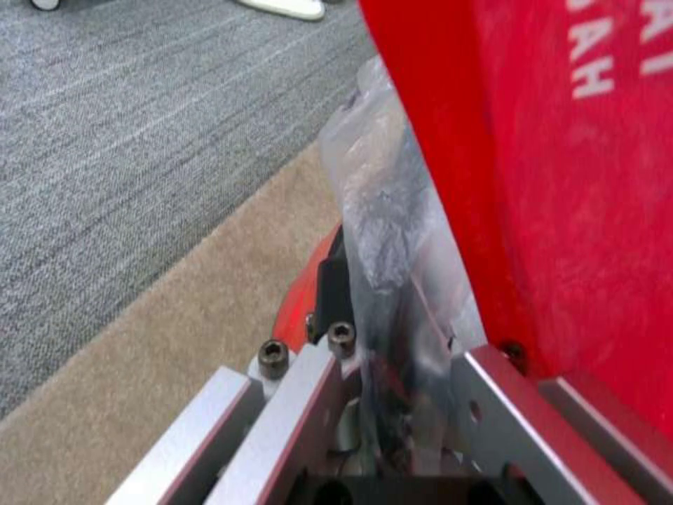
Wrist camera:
**What's the z-distance of the surface at 34,315 from the camera, in cm? Round it. Just the number.**
36

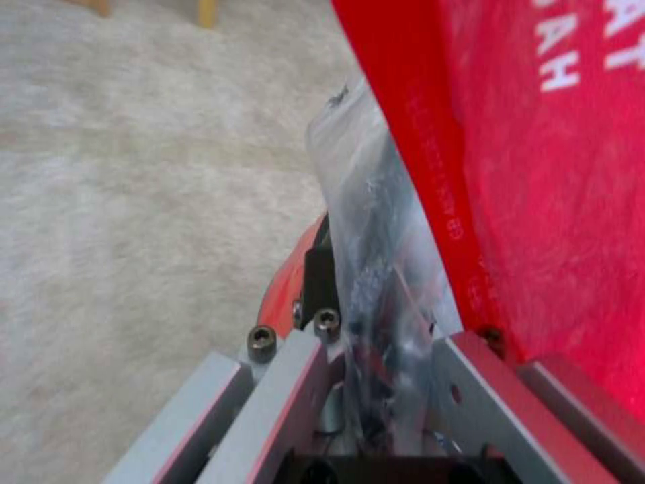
**What's the z-distance of the surface at 75,296 from the camera, in cm? Round it. Just the number.**
37

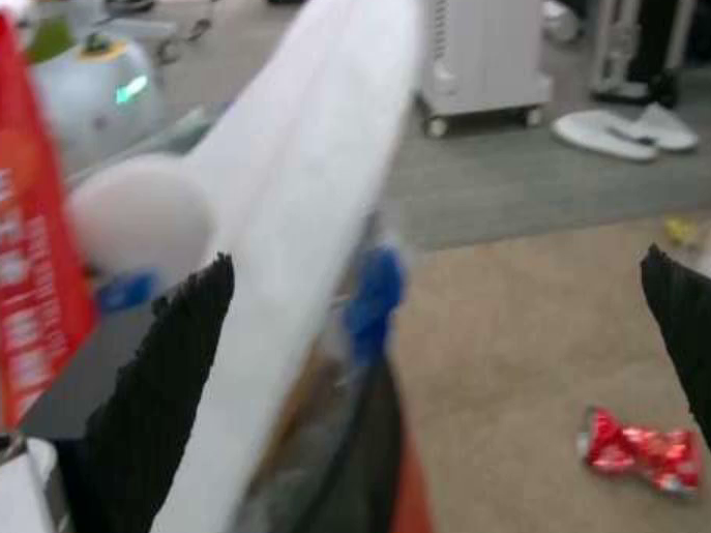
**What's the z-distance of the surface at 314,94 from the camera, in cm? Round it. Just the number.**
24

